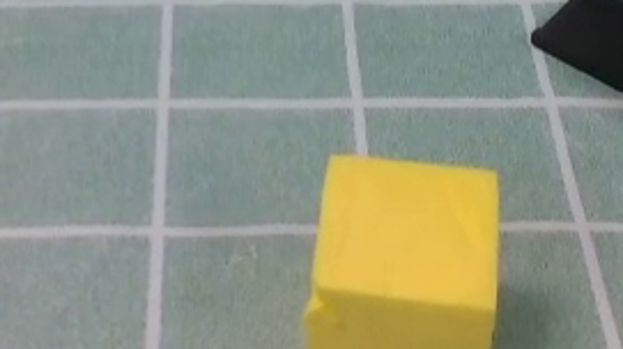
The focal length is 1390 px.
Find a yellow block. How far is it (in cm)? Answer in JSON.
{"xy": [405, 281], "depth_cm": 25.8}
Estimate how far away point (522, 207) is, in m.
0.319
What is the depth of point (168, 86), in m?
0.349
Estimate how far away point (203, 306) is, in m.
0.297
